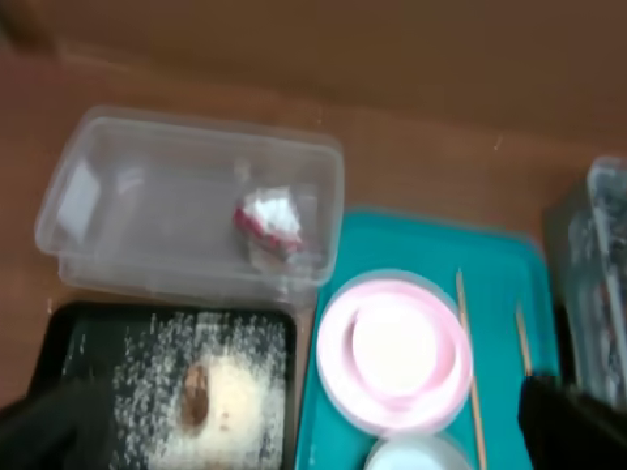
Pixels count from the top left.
**Please tell me the depth of point 216,204 as seen from the camera. Tell me briefly.**
Maybe 58.9 centimeters.

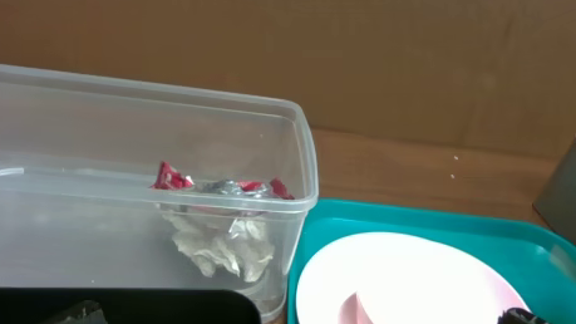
**Please tell me the depth of point 362,288 as seen from the camera. Tell me briefly.**
Maybe 27.4 centimeters.

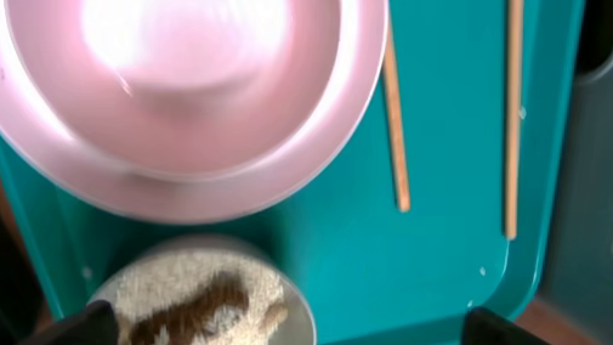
**Please tell me the depth of point 499,307 as seen from the camera. Tell me briefly.**
Maybe 28.2 centimeters.

